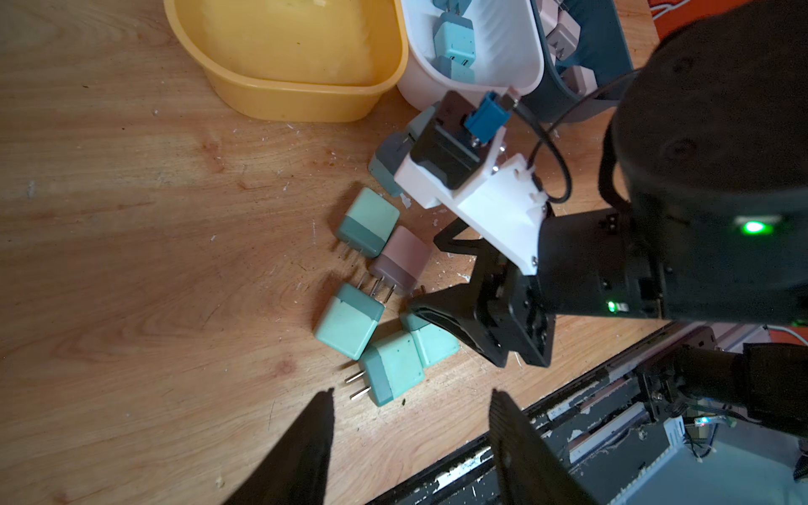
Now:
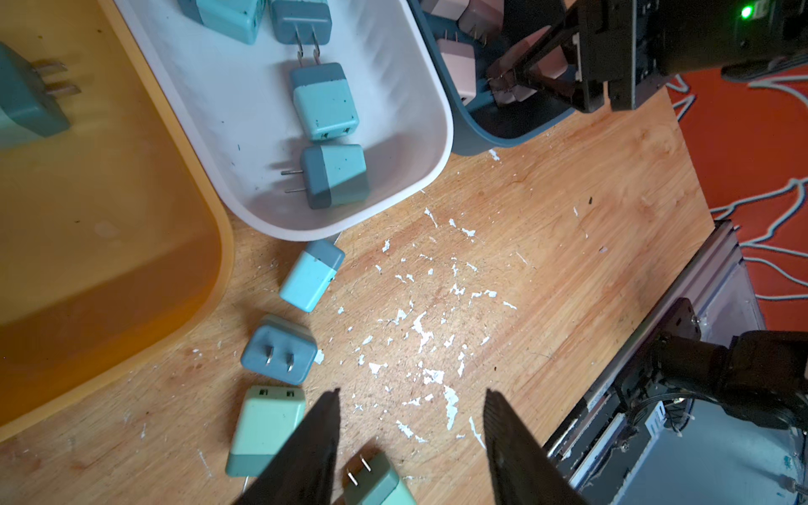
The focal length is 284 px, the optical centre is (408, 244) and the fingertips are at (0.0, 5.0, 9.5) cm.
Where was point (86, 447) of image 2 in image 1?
[250, 176]
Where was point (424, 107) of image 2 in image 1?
[522, 60]
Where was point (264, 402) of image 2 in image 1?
[376, 194]
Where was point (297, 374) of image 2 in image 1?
[397, 187]
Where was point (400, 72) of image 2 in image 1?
[506, 43]
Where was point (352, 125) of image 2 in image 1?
[470, 58]
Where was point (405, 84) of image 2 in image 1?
[510, 48]
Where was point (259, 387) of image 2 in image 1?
[370, 189]
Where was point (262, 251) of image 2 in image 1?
[391, 115]
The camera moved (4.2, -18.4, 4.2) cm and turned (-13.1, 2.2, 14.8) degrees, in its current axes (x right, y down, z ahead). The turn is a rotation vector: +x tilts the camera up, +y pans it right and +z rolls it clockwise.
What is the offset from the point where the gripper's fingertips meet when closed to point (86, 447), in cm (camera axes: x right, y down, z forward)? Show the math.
Same point in image 1: (250, 176)
Lens distortion: small
Without the rotation = (250, 176) rotated by (13.1, -2.2, -14.8) degrees = (202, 150)
Shift in y = 150 - 447 = -297 px
Pixels from centre = 150 - 244 = -94 px
Depth = (focal length * move down - pixels from centre * move ahead) / shift = (284 * (-18.4) - (-94) * 4.2) / (-297) = (-5225.6 - (-394.8)) / (-297) = -4830.8 / (-297) = 16.3 cm
Right of the camera ~ -18.6 cm
Down from the camera ~ 11.0 cm
Offset = (right, down, depth) - fingertips = (-18.6, 11.0, 16.3) - (0.0, 5.0, 9.5) = (-18.6, 6.0, 6.8) cm
Between the fingers? no
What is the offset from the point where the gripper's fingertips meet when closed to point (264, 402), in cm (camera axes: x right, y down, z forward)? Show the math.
Same point in image 1: (376, 194)
Lens distortion: small
Without the rotation = (376, 194) rotated by (13.1, -2.2, -14.8) degrees = (341, 136)
Shift in y = 136 - 402 = -266 px
Pixels from centre = 136 - 244 = -108 px
Depth = (focal length * move down - pixels from centre * move ahead) / shift = (284 * (-18.4) - (-108) * 4.2) / (-266) = (-5225.6 - (-453.6)) / (-266) = -4772 / (-266) = 17.9 cm
Right of the camera ~ -9.1 cm
Down from the camera ~ 9.4 cm
Offset = (right, down, depth) - fingertips = (-9.1, 9.4, 17.9) - (0.0, 5.0, 9.5) = (-9.1, 4.4, 8.4) cm
Between the fingers? no
